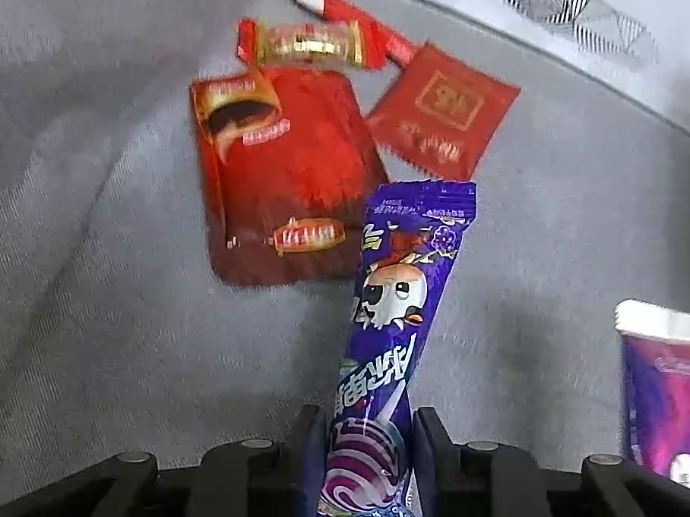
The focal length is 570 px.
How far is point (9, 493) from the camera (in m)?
0.152
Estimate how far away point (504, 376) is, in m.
0.218
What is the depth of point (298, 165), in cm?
23.1
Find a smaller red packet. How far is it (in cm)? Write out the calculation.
Position in the image: (440, 114)
Edges: (392, 85), (489, 140)
Size in pixels = √((489 − 392)² + (140 − 85)²) = 112 px
Physical size ≈ 5.5 cm
Depth = focal length × physical size ÷ size in pixels = 570 × 5.5 ÷ 112 = 28.0 cm
